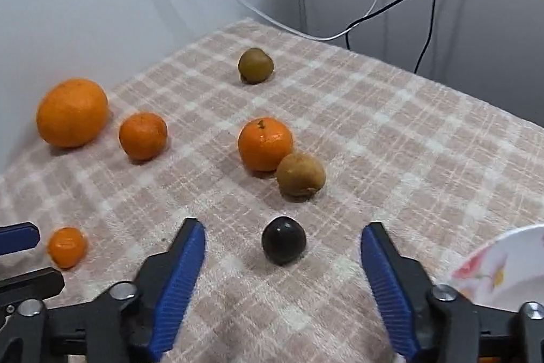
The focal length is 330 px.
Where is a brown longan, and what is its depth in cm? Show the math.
Position in the image: (300, 174)
Endpoints: (281, 194), (317, 159)
Size in pixels = √((317 − 281)² + (194 − 159)²) = 50 px
Actual size ≈ 3.2 cm
Depth = focal length × actual size / size in pixels = 330 × 3.2 / 50 = 21.1 cm
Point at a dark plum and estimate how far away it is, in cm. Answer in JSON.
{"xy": [284, 240], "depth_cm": 16.6}
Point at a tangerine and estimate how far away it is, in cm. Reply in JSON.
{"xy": [265, 143], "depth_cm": 21.2}
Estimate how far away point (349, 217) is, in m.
0.191
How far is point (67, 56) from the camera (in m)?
0.289
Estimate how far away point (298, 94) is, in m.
0.285
